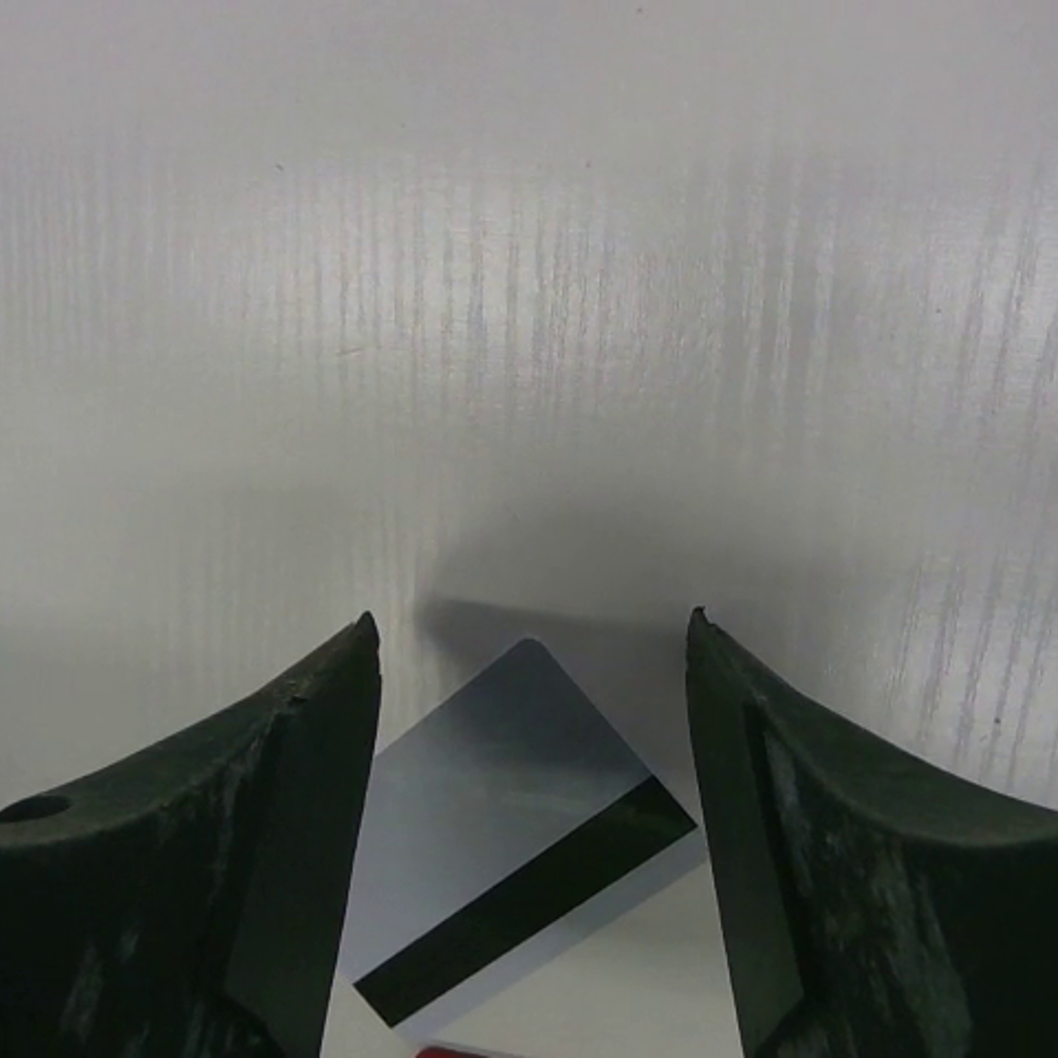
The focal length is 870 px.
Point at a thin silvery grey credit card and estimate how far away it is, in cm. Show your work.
Pixel: (519, 832)
Opposite edges: (395, 744), (560, 950)
Apparent size = sqrt((560 - 395)^2 + (950 - 744)^2) = 264 px
True size: about 5.2 cm
Depth = focal length * true size / apparent size = 870 * 5.2 / 264 = 17.1 cm
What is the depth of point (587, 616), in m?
0.156
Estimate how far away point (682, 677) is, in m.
0.154
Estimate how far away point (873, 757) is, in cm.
8.8
